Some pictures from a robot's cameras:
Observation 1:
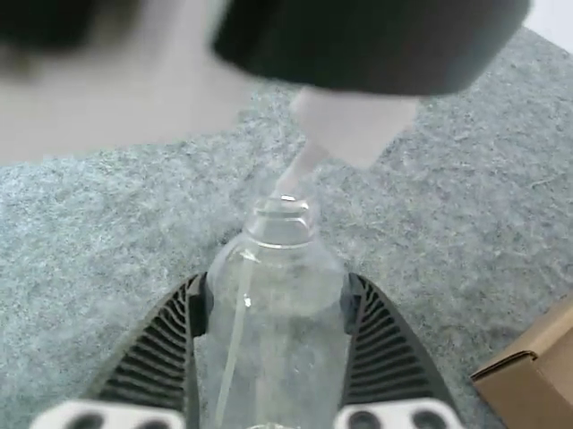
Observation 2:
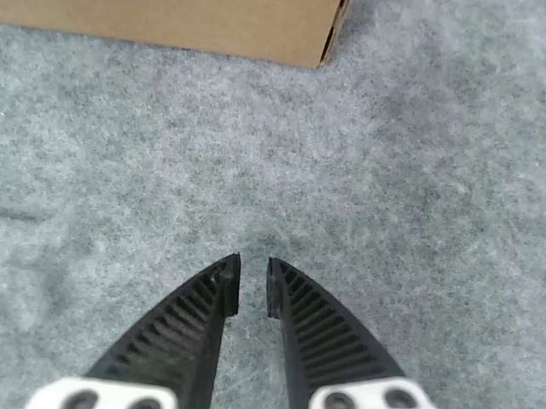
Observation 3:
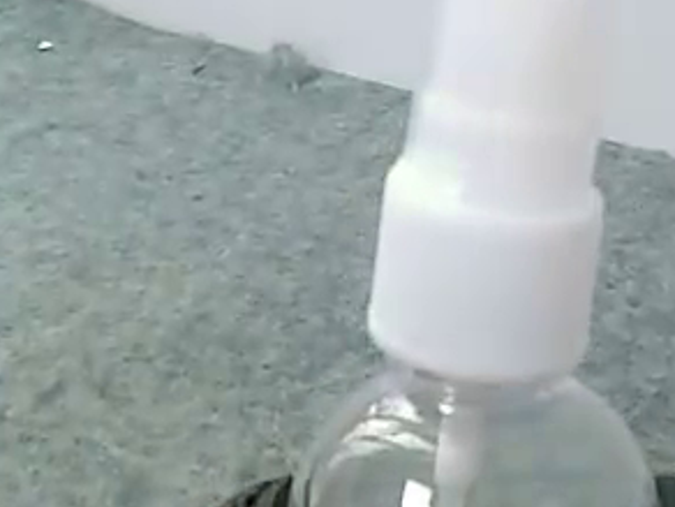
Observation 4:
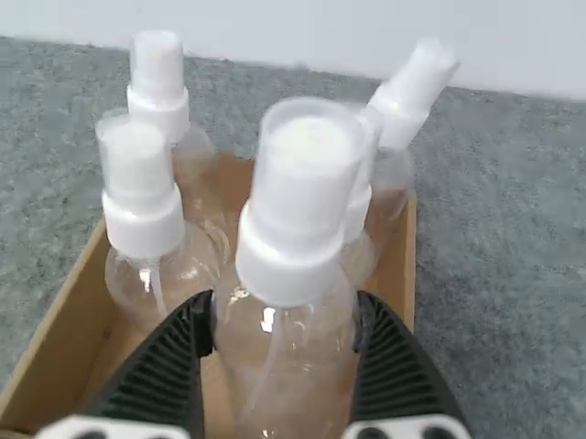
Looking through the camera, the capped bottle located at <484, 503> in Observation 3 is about 11 cm away.
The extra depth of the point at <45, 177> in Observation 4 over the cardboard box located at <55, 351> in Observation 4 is 10 cm.
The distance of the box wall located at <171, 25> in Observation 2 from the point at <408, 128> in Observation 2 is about 10 cm.
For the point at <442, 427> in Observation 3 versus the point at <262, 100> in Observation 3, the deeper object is the point at <262, 100> in Observation 3.
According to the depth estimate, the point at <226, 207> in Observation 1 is 24 cm from the camera.
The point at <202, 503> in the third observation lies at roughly 32 cm from the camera.
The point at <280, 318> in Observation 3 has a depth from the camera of 38 cm.
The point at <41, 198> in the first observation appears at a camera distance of 24 cm.
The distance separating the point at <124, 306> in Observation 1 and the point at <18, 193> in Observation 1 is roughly 10 cm.
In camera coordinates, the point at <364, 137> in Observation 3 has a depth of 48 cm.
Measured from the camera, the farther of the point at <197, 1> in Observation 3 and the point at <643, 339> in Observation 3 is the point at <197, 1> in Observation 3.
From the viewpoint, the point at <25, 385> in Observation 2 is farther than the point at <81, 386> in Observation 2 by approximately 7 cm.
